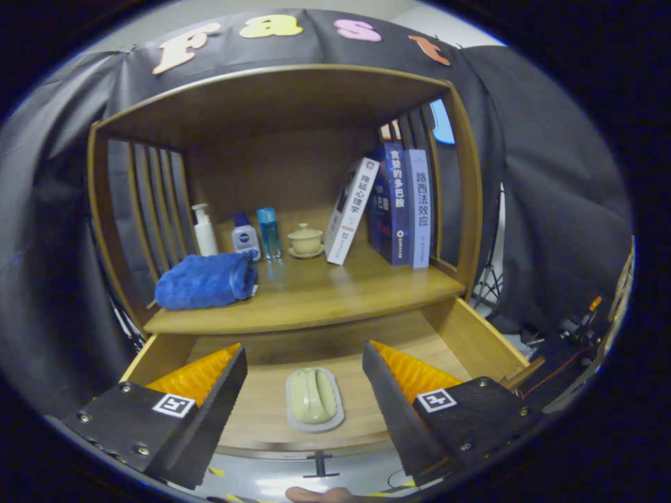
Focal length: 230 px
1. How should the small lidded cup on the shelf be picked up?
Grip it gently and keep it upright so the loose lid doesn't slide off.
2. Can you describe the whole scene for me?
A wooden cabinet holds a blue towel, some bottles, a lidded cup and several books on its shelf, with an open drawer below containing a pale green object. Two dark gripper jaws with orange inner pads reach in from the bottom, and black fabric hangs around the cabinet with colourful letters along the top.
3. which is nearer, the wooden shelf cabinet at x=300, y=307 or the point at x=398, y=205
The wooden shelf cabinet at x=300, y=307, I think.
4. What distance is the point at x=277, y=319 from the camera at, in meters?
About 0.291m.
5. closer one? the lidded cup at x=305, y=240 / the folded blue towel at x=205, y=281
The folded blue towel is the nearer one.
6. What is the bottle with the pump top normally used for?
It is normally used to dispense a liquid such as soap or lotion by pressing the top.
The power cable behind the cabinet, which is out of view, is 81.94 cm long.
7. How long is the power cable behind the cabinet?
81.94 cm
